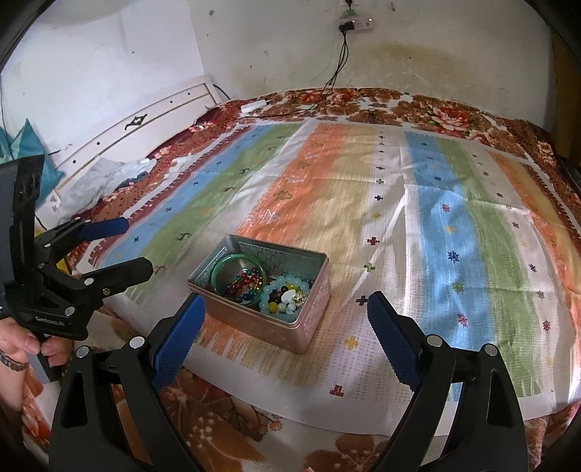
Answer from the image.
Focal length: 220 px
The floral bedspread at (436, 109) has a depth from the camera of 68.5 centimetres.
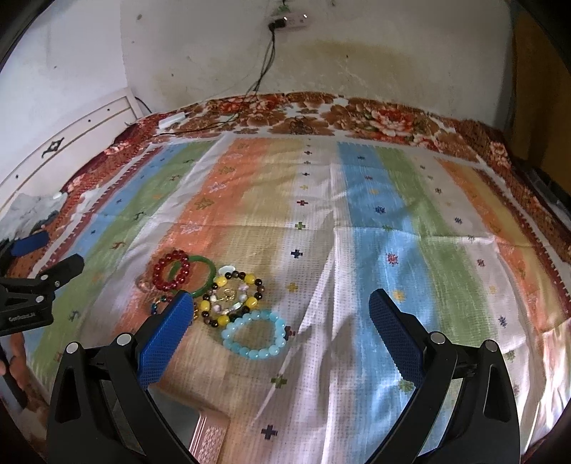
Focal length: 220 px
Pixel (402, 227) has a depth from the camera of 32.6 centimetres.
